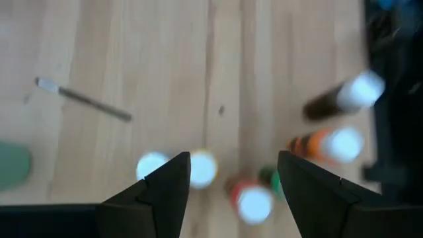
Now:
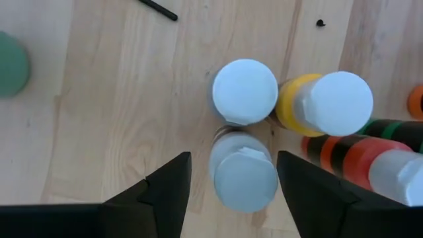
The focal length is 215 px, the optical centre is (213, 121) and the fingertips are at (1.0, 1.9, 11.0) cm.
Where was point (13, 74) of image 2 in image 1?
[20, 170]
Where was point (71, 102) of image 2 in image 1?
[60, 184]
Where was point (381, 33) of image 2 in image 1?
[260, 111]
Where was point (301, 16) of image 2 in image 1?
[209, 104]
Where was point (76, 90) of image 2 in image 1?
[64, 175]
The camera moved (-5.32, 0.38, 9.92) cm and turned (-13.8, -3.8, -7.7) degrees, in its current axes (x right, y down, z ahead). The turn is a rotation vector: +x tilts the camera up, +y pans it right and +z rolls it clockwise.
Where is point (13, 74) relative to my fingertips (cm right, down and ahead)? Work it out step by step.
In image 1: (20, 170)
Lens distortion: small
With the camera's turn undone = (20, 170) rotated by (13.8, 3.8, 7.7) degrees = (45, 93)
Parallax in x = 45 - 13 = 32 px
Pixels from centre = 45 - 213 = -168 px
Depth = (focal length · move right - pixels from centre · move ahead) / parallax = (215 · (-5.32) - (-168) · 9.92) / 32 = (-1143.8 - (-1666.56)) / 32 = 522.76 / 32 = 16.3 cm
Right of the camera ≈ -15.4 cm
Down from the camera ≈ -3.6 cm
Offset = (right, down, depth) - fingertips = (-15.4, -3.6, 16.3) - (1.0, 1.9, 11.0) = (-16.4, -5.5, 5.3) cm
Would closing now pinch that exact spot? no
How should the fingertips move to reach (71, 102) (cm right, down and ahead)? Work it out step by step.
In image 1: (60, 184)
Lens distortion: small, but the point shifts too little to triangulate reliably
Estimated depth ≈ 18.5 cm
Right of the camera ≈ -12.4 cm
Down from the camera ≈ -1.6 cm
Offset = (right, down, depth) - fingertips = (-12.4, -1.6, 18.5) - (1.0, 1.9, 11.0) = (-13.4, -3.5, 7.5) cm
Would closing now pinch that exact spot? no
